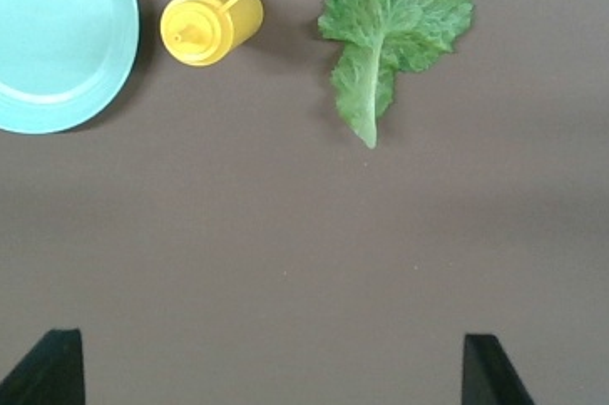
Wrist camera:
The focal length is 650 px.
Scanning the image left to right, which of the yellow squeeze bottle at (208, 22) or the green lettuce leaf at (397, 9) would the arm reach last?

the green lettuce leaf

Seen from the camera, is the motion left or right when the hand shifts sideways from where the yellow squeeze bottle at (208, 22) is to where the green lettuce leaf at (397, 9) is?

right

